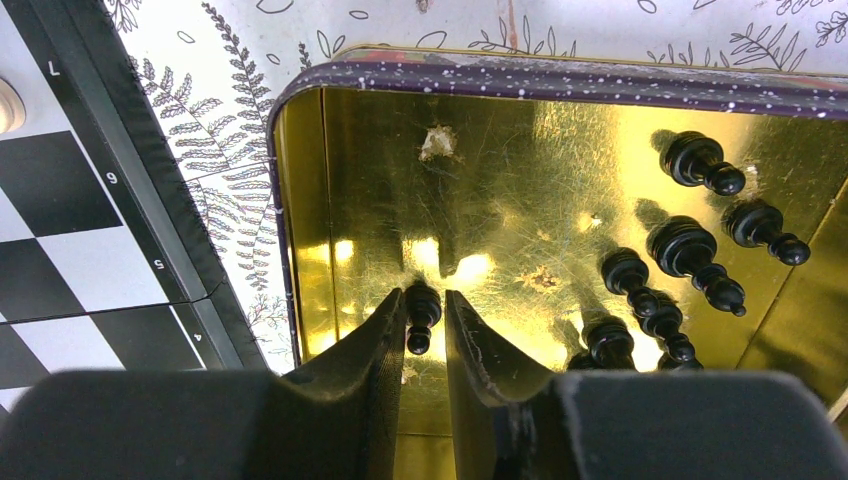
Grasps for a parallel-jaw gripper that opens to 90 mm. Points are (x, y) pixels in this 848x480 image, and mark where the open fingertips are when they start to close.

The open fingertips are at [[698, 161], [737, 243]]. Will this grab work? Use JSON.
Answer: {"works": false, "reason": "blocked"}

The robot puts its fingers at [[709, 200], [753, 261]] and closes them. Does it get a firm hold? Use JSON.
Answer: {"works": false, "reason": "blocked"}

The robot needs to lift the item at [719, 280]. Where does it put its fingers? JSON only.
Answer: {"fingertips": [[646, 237], [678, 300]]}

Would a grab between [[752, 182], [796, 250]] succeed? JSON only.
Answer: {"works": true}

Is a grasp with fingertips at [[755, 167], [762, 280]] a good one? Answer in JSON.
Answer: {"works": true}

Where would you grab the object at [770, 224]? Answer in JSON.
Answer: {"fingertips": [[743, 174], [772, 274]]}

